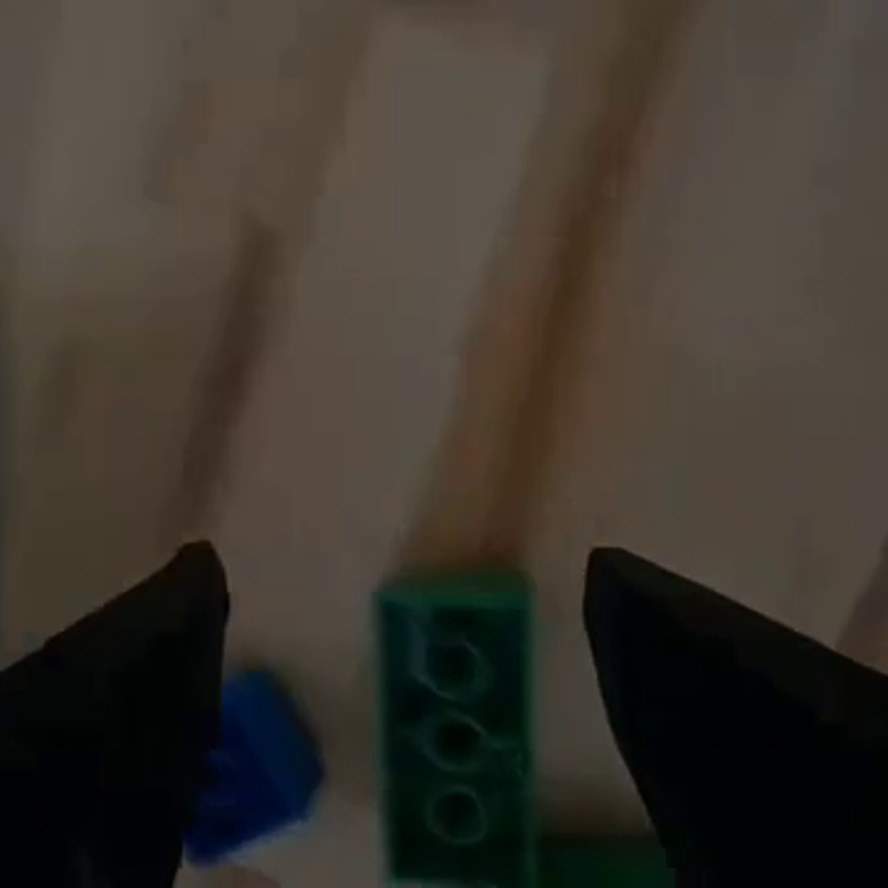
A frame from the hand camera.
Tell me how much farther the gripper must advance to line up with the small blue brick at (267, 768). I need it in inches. around 1.6 in
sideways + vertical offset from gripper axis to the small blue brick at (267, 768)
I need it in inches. 1.1 in to the left, 2.7 in down
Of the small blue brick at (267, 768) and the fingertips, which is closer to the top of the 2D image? the fingertips
